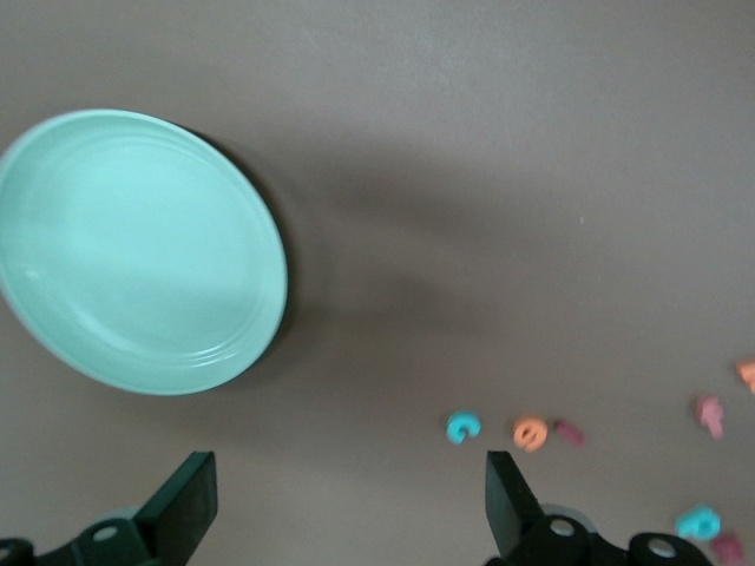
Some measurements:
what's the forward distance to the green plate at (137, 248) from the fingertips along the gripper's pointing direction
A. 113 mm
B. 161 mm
B

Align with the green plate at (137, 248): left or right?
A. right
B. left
B

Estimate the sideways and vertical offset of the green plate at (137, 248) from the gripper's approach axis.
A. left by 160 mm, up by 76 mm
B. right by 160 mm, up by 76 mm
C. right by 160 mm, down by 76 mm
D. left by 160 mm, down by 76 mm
A

